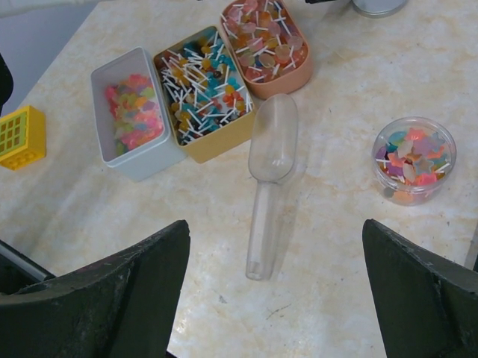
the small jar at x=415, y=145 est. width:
8 centimetres
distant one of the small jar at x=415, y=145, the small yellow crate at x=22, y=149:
the small yellow crate
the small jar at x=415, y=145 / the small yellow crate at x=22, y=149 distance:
59 centimetres
